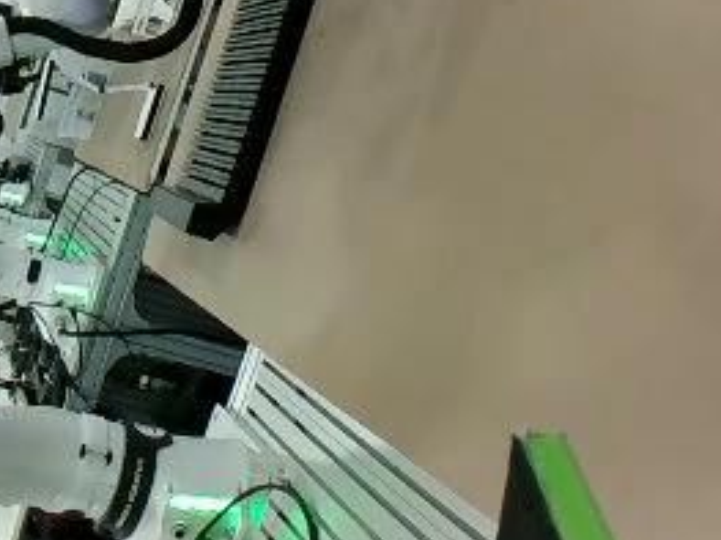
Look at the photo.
Which is the far one, pixel (694, 61) or pixel (15, 481)? Reply in plain English.
Answer: Pixel (15, 481), by depth.
Now determine: pixel (555, 494) or pixel (618, 223), which is farther from the camera? Reply in plain English.
Answer: My answer is pixel (618, 223).
How far away does pixel (179, 404) sit from the point where this was shot, in cm? Reply in plain English.
Answer: It's 255.9 centimetres away.
Of the two, pixel (237, 502) and pixel (116, 250), which is closest to the camera? Reply in plain English.
Answer: The closer one is pixel (237, 502).
